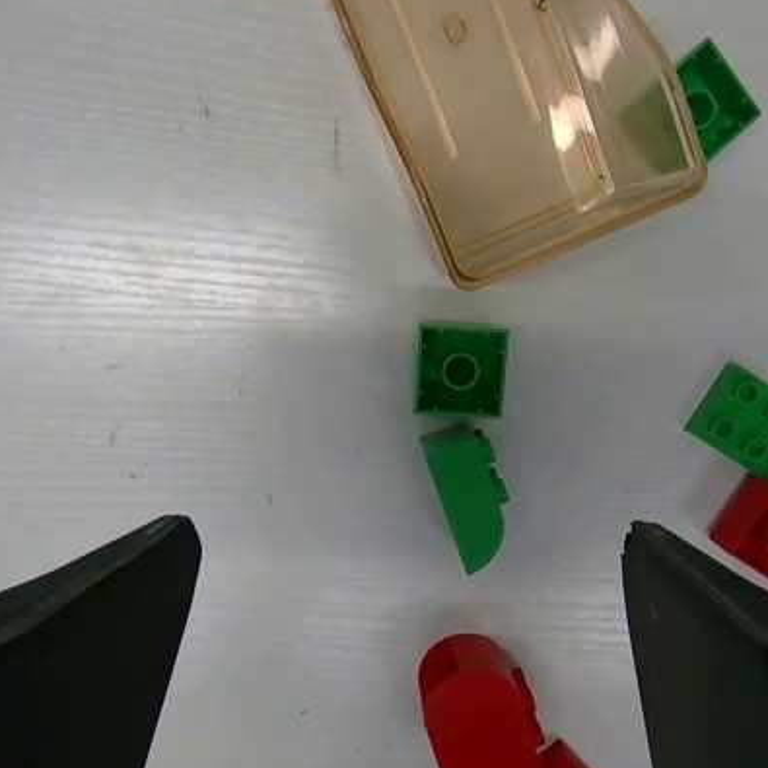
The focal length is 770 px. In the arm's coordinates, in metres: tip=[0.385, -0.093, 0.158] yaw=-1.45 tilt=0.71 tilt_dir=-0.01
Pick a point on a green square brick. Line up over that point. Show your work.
Green square brick: at (459, 380)
Spot straight below the gripper: (372, 428)
Error right in the image ≈ 0.031 m
Error up in the image ≈ 0.020 m
Image right, in the arm's axes = (cos(yaw), sin(yaw)) = (cos(-1.45), sin(-1.45)) = (0.121, -0.993)
Image up, in the arm's axes = (-sin(yaw), cos(yaw)) = (0.993, 0.121)
Move = error right * image right + error up * image up = 0.031 * (0.121, -0.993) + 0.020 * (0.993, 0.121) = (0.024, -0.028) m
Target = tip + move = (0.385, -0.093) + (0.024, -0.028) = (0.409, -0.121) m
Length of the move = sqrt(0.024^2 + (-0.028)^2) = 0.037 m
Already lined up (within 0.02 m)? 0.037 >= 0.02, so no
